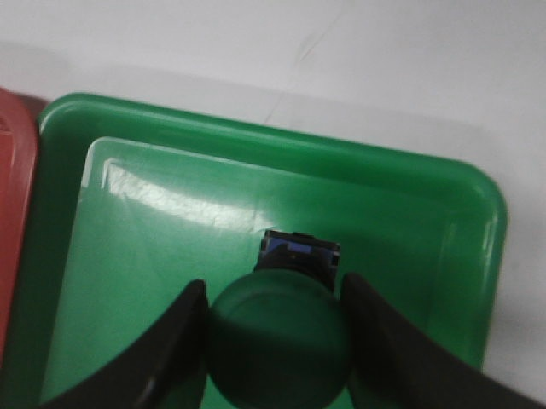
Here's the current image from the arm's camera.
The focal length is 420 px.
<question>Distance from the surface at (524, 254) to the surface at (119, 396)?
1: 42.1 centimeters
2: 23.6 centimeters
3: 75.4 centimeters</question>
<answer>2</answer>
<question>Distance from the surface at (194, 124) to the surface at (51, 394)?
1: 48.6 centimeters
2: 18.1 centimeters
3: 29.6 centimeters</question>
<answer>2</answer>
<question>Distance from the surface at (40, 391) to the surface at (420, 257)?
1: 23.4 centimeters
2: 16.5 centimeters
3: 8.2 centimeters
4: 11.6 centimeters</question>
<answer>1</answer>
